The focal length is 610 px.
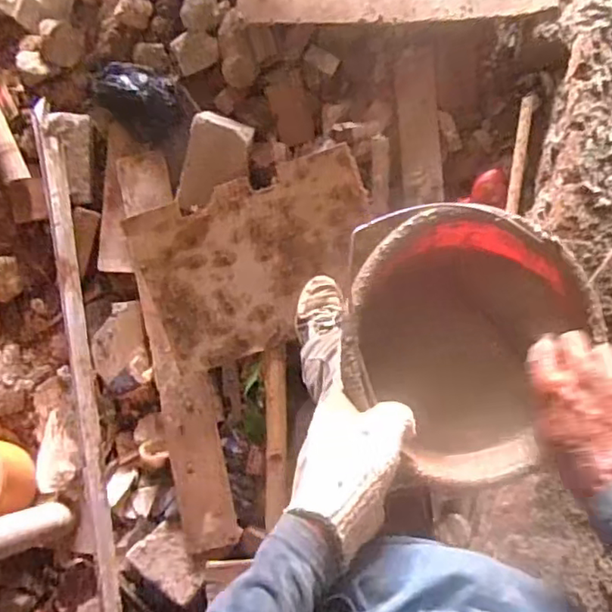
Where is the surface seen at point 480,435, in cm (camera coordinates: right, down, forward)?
(18.3, 13.6, 63.2)

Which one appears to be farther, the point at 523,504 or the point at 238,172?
the point at 238,172

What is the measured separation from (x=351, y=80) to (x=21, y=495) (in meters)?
1.226

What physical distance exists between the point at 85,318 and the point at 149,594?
0.657 meters

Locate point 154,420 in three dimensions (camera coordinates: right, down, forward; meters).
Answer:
(-0.350, 0.264, 1.397)

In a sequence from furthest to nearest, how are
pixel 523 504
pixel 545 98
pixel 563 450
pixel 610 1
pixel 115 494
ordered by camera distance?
1. pixel 115 494
2. pixel 545 98
3. pixel 610 1
4. pixel 523 504
5. pixel 563 450

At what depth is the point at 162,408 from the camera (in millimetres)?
1342

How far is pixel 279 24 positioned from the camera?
1315 mm

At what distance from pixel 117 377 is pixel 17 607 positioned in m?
0.627

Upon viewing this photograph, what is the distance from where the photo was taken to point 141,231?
1250 millimetres

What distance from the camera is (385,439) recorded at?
0.465m

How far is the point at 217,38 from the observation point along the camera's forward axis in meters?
1.395

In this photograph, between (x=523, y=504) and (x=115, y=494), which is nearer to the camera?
(x=523, y=504)

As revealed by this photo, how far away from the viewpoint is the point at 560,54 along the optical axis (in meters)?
1.189

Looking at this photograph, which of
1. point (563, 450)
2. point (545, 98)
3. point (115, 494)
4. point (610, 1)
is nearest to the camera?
point (563, 450)

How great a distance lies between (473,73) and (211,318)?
29.74 inches

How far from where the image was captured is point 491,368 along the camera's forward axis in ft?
2.034

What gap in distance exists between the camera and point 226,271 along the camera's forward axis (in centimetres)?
127.1

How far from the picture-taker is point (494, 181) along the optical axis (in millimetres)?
1261

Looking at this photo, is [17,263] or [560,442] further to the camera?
[17,263]

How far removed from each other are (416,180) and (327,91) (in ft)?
1.039

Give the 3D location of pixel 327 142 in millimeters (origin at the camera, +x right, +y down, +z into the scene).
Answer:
(47, -363, 1355)

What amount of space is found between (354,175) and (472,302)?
0.722 meters
